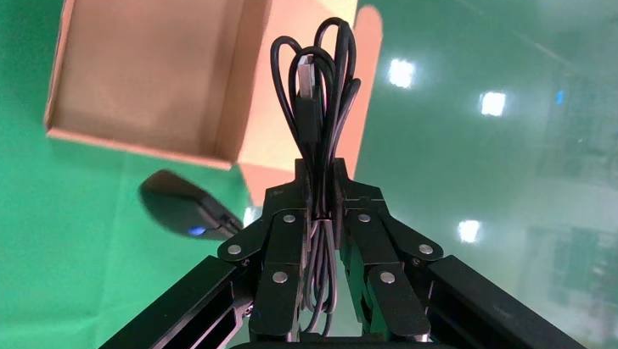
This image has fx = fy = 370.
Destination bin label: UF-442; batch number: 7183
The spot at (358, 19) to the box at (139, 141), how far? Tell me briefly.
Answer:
35.6 centimeters
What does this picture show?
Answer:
A black gripper holds a bundled black cable above a green surface, with an open cardboard box and a dark mouse-like object nearby.
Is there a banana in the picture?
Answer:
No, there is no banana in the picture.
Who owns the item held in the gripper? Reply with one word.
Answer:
Unknown
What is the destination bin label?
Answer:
The destination bin label is UF-442.
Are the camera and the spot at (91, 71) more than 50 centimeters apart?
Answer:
No.
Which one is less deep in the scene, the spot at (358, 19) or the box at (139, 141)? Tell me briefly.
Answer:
The box at (139, 141), I think.
